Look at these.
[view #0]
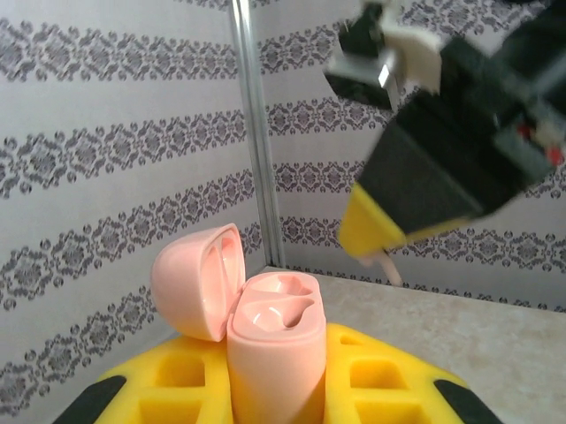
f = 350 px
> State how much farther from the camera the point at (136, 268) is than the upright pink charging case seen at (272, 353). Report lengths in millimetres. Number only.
518
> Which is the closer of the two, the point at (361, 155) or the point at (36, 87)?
point at (36, 87)
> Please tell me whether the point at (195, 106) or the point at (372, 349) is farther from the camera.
point at (195, 106)
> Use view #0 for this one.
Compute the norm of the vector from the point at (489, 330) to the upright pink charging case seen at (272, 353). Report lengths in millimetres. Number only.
591
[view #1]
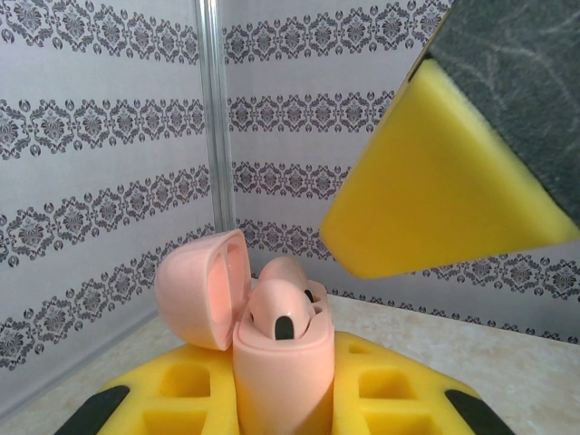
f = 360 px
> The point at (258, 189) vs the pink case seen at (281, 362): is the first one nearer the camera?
no
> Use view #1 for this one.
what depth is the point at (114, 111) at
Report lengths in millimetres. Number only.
561
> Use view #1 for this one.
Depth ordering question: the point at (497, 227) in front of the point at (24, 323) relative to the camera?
yes
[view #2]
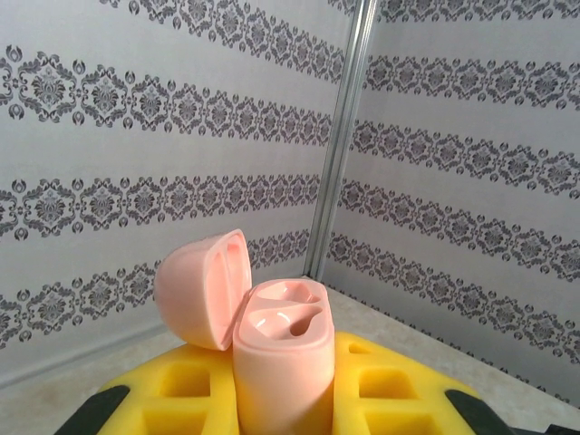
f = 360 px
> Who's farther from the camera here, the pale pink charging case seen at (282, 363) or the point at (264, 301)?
point at (264, 301)
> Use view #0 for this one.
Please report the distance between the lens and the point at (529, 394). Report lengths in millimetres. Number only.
415
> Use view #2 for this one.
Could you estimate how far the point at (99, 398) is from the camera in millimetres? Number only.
60
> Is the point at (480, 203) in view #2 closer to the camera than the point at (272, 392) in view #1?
no
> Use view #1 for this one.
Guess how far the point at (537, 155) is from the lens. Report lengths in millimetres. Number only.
52
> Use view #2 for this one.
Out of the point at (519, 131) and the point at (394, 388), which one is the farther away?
point at (519, 131)
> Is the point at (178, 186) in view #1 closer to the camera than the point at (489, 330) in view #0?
no
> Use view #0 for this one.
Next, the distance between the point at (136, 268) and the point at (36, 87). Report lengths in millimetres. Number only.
298
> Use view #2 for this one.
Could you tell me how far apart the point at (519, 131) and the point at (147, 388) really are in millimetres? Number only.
716
